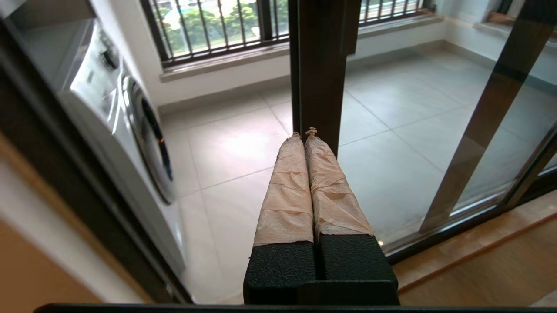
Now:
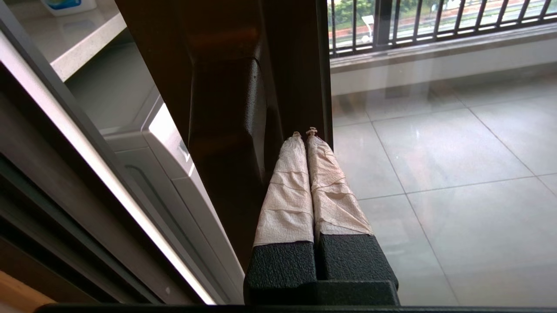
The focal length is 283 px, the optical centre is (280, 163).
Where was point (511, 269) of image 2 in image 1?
[382, 194]
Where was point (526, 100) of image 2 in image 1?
[380, 78]
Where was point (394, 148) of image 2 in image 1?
[291, 125]
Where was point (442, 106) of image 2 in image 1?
hidden
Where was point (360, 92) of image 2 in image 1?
[256, 82]
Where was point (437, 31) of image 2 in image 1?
hidden
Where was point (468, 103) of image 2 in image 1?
hidden
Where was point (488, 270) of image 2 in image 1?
[368, 198]
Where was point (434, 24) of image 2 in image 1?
hidden
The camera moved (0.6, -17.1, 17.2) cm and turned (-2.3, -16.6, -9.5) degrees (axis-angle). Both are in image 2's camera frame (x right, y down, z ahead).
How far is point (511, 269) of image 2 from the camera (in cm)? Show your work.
Match in image 1: (382, 194)
Lens distortion: small
With the camera's turn undone = (382, 194) rotated by (2.3, 16.6, 9.5) degrees = (480, 213)
Shift in y = 213 - 269 = -56 px
Pixels from centre = 213 - 163 = 50 px
Depth = (focal length × move down - pixels from centre × move ahead) / shift = (283 × (-17.1) - 50 × 17.2) / (-56) = (-4839.3 - 860) / (-56) = -5699.3 / (-56) = 101.8 cm
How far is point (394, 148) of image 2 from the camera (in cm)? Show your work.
Match in image 1: (291, 125)
Lens distortion: small
With the camera's turn undone = (291, 125) rotated by (2.3, 16.6, 9.5) degrees = (384, 120)
Shift in y = 120 - 148 = -28 px
Pixels from centre = 120 - 163 = -43 px
Depth = (focal length × move down - pixels from centre × move ahead) / shift = (283 × (-17.1) - (-43) × 17.2) / (-28) = (-4839.3 - (-739.6)) / (-28) = -4099.7 / (-28) = 146.4 cm
